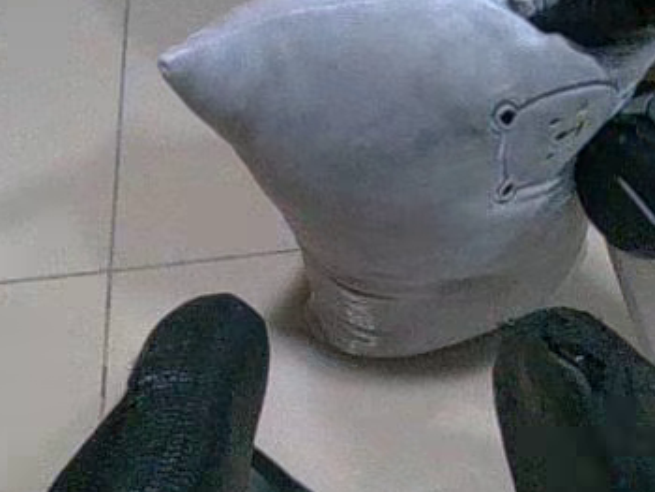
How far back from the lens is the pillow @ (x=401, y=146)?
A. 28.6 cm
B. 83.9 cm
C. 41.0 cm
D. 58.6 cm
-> C
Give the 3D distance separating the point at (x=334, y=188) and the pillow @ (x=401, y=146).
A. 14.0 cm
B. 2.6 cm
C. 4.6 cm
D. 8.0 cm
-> C
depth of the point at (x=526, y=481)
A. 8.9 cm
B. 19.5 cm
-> A
